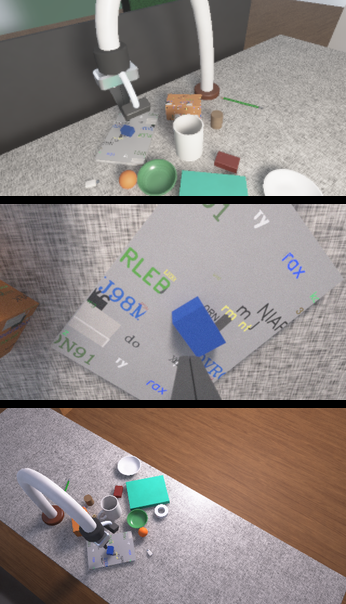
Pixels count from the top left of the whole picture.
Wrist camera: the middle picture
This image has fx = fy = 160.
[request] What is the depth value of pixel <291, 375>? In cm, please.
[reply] 15.8 centimetres
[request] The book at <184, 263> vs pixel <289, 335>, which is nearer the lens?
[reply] The book at <184, 263>
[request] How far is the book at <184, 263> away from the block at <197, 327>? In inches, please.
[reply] 1.7 inches
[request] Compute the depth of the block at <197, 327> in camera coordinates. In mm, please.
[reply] 101 millimetres
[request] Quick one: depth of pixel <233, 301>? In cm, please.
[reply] 11.6 centimetres
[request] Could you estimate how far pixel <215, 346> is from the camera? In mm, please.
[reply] 107 millimetres
